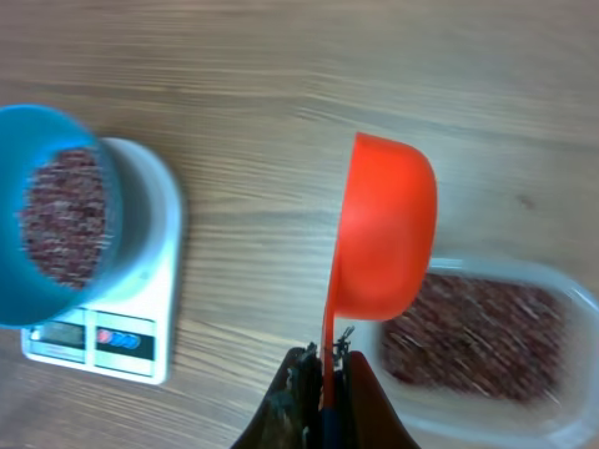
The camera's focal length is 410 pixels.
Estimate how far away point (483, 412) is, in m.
0.330
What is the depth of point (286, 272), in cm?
36.3
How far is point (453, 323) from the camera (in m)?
0.306
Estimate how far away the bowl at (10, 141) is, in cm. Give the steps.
Actual size ≈ 16.6 cm
Opposite edges: (32, 105), (32, 324)
Apparent size = 324 − 105 = 219 px
Depth = focal length × actual size / apparent size = 410 × 16.6 / 219 = 31.1 cm
